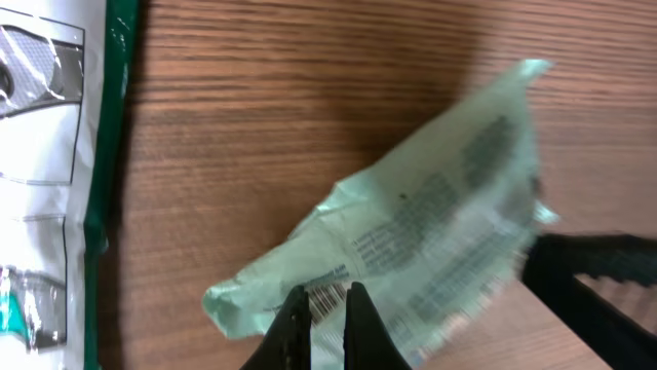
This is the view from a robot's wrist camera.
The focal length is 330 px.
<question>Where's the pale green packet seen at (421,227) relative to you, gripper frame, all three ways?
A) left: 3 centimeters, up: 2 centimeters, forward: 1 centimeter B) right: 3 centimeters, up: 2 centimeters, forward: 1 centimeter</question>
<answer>B) right: 3 centimeters, up: 2 centimeters, forward: 1 centimeter</answer>
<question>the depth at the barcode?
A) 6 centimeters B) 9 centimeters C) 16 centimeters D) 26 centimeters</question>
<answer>B) 9 centimeters</answer>
